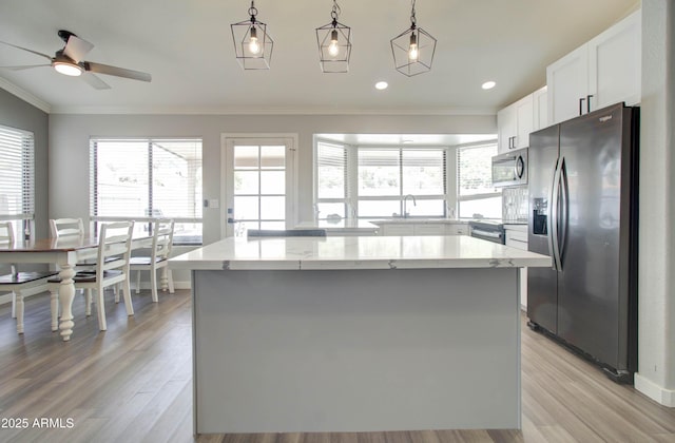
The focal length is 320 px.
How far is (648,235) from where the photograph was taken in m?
1.78

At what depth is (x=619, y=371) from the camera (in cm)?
191

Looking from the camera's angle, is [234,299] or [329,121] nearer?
[234,299]

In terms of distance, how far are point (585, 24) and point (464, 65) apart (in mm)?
1048

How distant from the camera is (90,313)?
10.5ft

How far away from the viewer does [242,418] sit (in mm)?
1442

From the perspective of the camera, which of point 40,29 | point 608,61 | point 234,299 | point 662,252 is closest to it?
point 234,299

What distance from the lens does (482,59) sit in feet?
10.9

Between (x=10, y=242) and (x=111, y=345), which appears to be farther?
(x=10, y=242)

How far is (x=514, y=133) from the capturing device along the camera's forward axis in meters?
3.70

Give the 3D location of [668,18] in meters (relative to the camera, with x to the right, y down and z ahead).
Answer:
(1.74, -1.07, 1.69)

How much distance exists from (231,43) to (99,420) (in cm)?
309

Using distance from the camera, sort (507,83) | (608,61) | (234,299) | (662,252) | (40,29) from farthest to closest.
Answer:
1. (507,83)
2. (40,29)
3. (608,61)
4. (662,252)
5. (234,299)

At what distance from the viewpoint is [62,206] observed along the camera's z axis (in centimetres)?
416

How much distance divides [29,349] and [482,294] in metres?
3.18

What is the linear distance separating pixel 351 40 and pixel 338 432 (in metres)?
3.16

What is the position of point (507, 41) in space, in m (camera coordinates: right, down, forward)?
(1.64, -1.73, 3.09)

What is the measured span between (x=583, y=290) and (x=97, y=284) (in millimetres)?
3794

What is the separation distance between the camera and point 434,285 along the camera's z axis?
143cm

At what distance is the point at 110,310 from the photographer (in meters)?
3.39

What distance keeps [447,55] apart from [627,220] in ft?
7.42

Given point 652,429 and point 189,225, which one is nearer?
point 652,429

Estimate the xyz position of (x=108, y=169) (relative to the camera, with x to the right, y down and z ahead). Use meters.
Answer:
(-3.06, -0.70, 4.28)
